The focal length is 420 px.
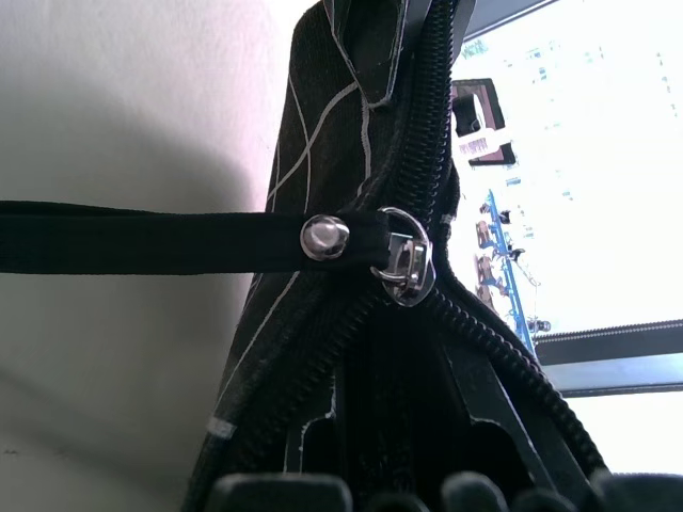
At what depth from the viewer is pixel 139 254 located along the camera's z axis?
6.7 centimetres

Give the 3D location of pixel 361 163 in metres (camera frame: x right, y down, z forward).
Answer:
(0.005, -0.018, 0.084)

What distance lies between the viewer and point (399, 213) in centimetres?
6.9

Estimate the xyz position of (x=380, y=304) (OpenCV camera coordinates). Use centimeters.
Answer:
(0.7, 0.8, 6.9)

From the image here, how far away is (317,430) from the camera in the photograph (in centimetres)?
6.1

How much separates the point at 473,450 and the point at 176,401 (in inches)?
3.94

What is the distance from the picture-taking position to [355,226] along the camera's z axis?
0.064m

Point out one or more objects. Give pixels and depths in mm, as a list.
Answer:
- zipper slider (400, 257): 67 mm

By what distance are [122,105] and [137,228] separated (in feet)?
0.324

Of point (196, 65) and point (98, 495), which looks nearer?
point (98, 495)

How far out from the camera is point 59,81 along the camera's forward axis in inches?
4.88

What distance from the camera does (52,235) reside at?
0.065 metres

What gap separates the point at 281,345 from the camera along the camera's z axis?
0.226ft

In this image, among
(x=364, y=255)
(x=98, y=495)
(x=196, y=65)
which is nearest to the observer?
(x=364, y=255)

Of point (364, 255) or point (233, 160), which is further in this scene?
point (233, 160)

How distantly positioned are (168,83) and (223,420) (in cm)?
14.5

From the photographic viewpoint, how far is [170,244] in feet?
0.217

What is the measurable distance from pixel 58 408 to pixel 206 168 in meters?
0.103
